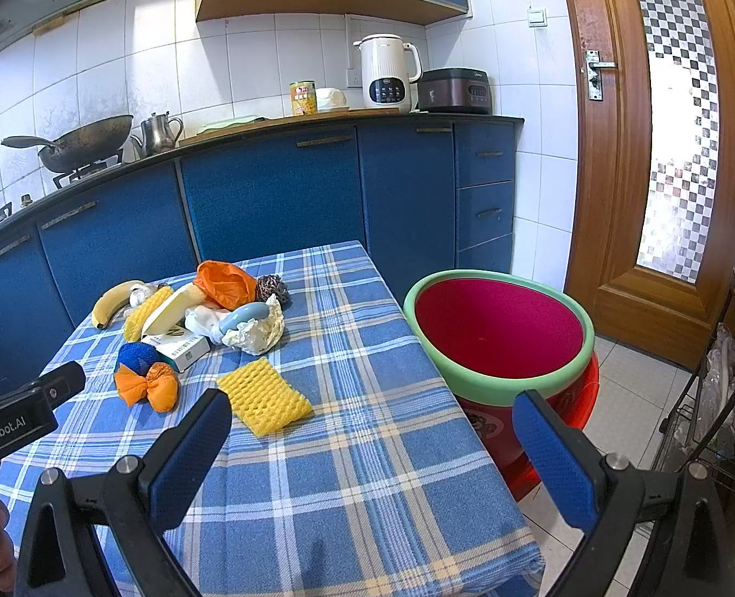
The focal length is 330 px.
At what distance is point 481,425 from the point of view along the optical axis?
1.124 ft

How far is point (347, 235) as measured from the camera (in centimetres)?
92.5

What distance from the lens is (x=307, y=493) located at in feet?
0.64

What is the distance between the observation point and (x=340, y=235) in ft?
3.00

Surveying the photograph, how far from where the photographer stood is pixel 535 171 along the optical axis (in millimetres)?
1179

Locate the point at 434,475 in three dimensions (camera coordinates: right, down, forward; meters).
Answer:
(0.045, 0.120, 0.200)

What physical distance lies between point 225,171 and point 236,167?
1.08 inches

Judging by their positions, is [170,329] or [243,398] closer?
[243,398]

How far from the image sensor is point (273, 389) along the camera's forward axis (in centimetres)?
26.7

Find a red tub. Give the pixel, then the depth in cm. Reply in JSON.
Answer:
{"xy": [578, 403], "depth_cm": 31.1}

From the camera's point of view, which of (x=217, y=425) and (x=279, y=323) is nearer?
(x=217, y=425)

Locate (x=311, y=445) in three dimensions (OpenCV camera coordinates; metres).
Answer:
(-0.042, 0.111, 0.232)

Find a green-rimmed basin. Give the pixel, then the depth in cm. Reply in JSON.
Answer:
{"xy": [584, 327], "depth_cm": 35.9}

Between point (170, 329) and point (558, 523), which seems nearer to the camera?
point (170, 329)

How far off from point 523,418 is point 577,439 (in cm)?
2.7

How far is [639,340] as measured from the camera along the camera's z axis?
0.93m

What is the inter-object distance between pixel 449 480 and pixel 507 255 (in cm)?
139.4

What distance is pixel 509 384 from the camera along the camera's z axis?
0.30 m

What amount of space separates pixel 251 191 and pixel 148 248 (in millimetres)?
279
